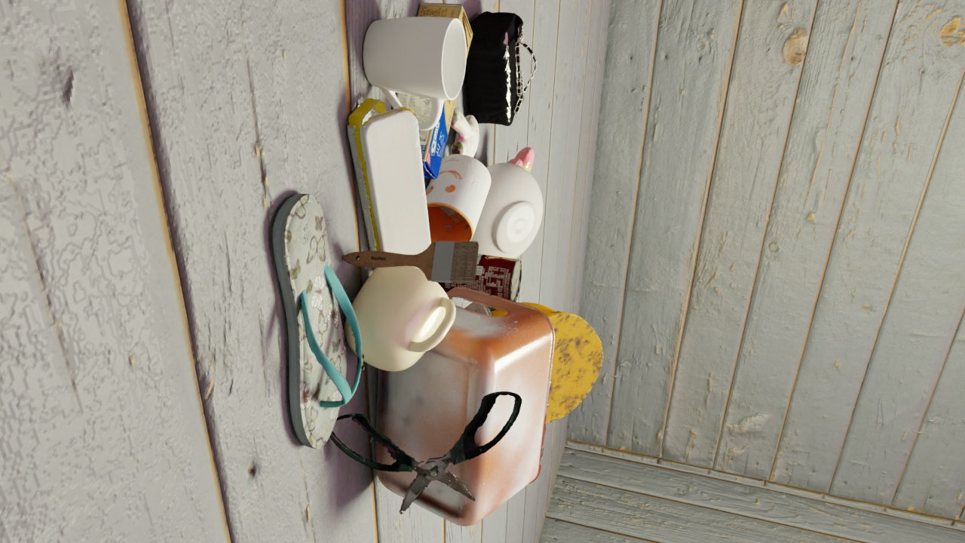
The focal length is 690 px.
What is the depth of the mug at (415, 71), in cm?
72.5
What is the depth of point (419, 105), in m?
0.793
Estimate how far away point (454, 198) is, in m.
0.898
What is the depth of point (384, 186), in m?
0.729
